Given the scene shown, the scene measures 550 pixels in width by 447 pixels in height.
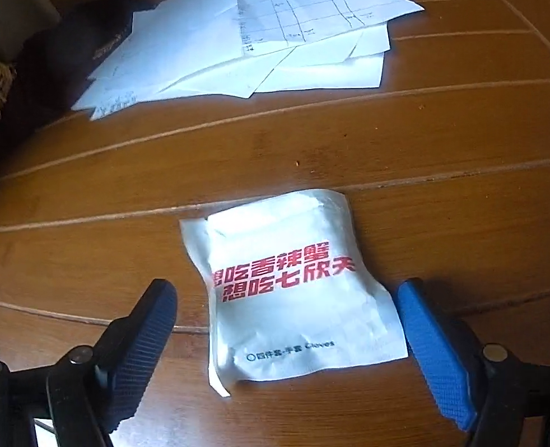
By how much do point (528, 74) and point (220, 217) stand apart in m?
0.219

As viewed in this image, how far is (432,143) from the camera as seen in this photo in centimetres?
16.3

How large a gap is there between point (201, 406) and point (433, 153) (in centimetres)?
16.1

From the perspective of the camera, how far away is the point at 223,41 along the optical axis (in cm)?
26.1

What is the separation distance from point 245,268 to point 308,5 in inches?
9.97

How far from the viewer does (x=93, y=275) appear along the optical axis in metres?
0.176

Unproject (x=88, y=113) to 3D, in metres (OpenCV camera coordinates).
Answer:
(-0.178, -0.099, 0.278)

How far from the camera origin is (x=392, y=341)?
112mm

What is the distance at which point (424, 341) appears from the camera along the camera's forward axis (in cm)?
9.3

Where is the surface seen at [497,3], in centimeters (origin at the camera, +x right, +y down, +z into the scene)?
(20.6, -19.9, 21.9)

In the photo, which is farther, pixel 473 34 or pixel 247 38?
pixel 247 38

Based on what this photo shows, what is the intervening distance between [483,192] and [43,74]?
0.446 metres

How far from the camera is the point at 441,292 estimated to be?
0.410ft

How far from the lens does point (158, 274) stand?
0.542ft

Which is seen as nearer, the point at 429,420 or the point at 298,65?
the point at 429,420

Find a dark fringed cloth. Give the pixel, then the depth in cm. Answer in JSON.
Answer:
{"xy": [54, 65], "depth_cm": 32.9}

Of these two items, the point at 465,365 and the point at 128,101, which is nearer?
the point at 465,365

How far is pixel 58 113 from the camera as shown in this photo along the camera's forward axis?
0.993 feet
